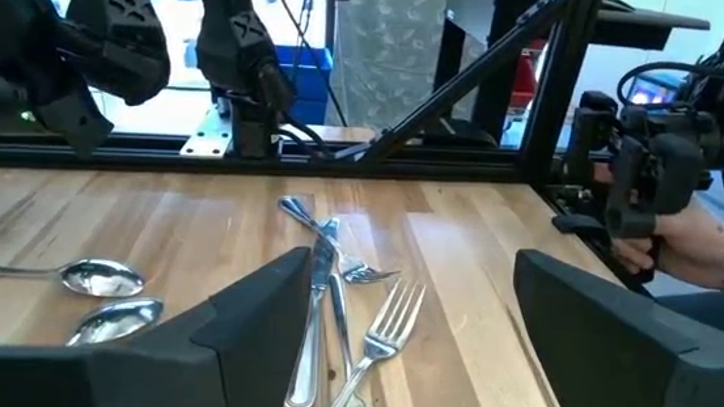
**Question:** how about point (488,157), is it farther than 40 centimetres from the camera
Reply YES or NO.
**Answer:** YES

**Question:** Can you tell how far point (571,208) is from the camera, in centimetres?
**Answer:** 51.8 centimetres

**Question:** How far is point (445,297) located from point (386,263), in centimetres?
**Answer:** 6.1 centimetres

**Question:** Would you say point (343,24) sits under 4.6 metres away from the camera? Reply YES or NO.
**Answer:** YES

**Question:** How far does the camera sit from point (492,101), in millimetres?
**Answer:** 802 millimetres

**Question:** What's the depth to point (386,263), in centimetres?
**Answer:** 38.1 centimetres

